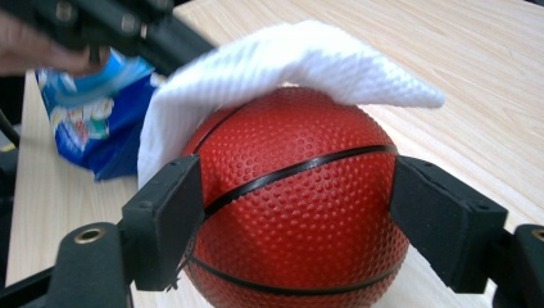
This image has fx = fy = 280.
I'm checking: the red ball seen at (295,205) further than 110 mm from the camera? No.
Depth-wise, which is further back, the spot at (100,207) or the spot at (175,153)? The spot at (100,207).
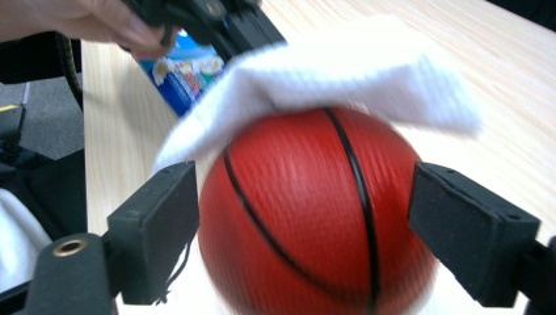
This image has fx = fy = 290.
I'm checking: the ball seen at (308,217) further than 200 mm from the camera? No.
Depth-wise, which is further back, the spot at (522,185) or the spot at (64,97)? The spot at (64,97).
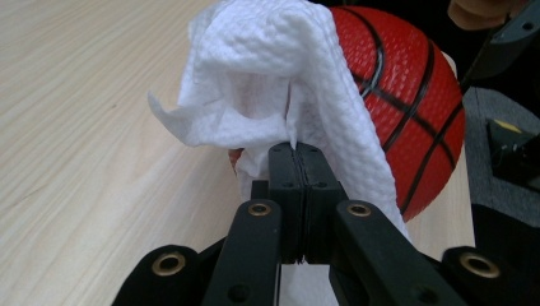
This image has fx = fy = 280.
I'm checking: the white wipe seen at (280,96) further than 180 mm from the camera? No.
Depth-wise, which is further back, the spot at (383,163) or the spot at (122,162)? The spot at (122,162).
